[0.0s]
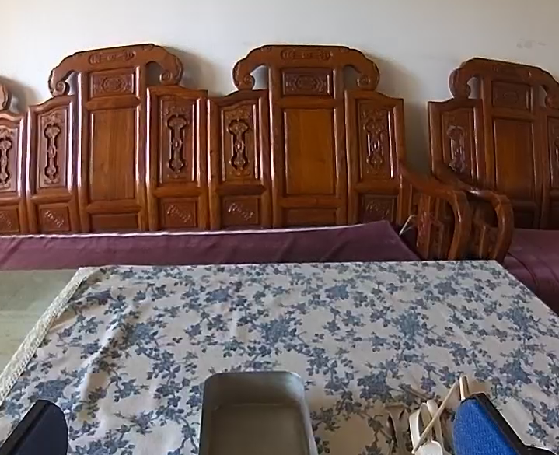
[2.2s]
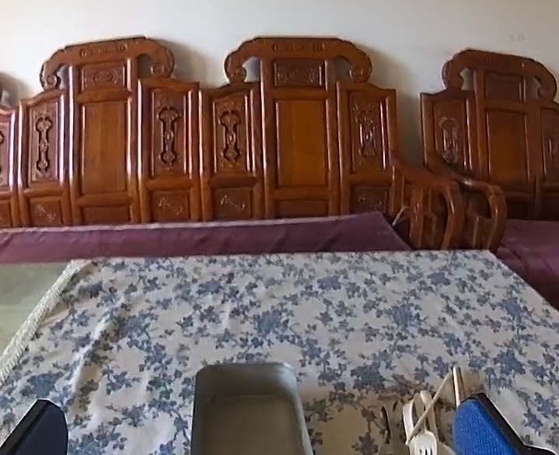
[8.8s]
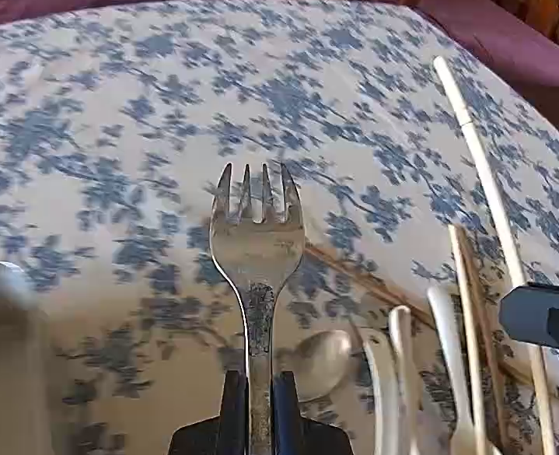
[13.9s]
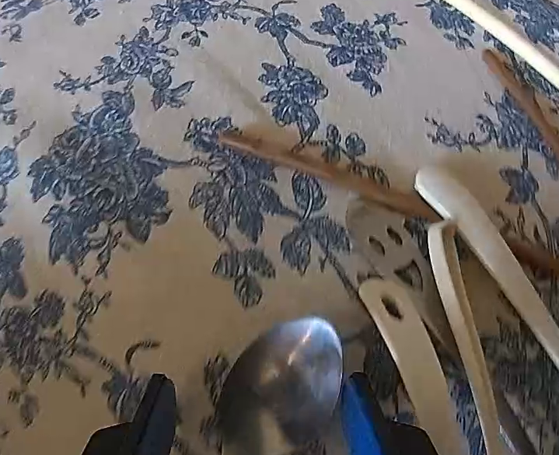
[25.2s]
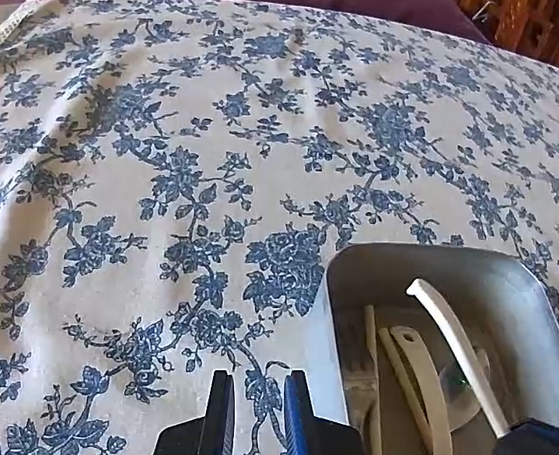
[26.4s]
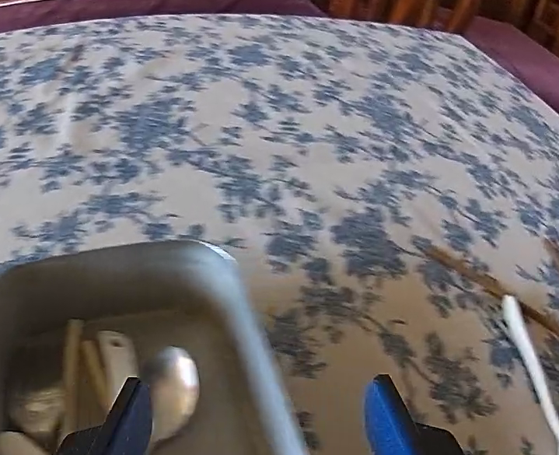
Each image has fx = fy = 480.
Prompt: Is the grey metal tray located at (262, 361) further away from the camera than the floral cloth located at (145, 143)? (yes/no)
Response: no

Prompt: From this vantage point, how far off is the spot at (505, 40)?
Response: approx. 3.9 ft

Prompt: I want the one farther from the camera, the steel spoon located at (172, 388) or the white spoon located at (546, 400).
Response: the white spoon

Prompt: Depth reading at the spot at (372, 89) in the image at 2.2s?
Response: approx. 5.5 ft

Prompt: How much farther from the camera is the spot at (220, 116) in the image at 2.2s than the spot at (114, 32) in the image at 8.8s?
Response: 3.8 ft

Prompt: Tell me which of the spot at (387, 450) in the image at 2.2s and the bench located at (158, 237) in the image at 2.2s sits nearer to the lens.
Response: the spot at (387, 450) in the image at 2.2s

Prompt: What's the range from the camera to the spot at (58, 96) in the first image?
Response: approx. 5.4 ft

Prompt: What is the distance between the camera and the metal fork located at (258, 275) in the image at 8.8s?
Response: approx. 0.5 ft

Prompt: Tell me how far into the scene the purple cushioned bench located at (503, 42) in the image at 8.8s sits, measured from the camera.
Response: approx. 3.2 ft

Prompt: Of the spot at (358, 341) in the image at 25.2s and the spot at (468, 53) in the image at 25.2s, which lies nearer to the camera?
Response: the spot at (358, 341) in the image at 25.2s

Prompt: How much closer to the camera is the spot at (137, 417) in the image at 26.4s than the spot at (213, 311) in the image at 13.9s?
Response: 0.1 ft

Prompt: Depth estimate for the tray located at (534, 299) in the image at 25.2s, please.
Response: approx. 0.7 ft

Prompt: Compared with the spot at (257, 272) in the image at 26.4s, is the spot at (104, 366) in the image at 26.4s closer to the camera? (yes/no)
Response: yes

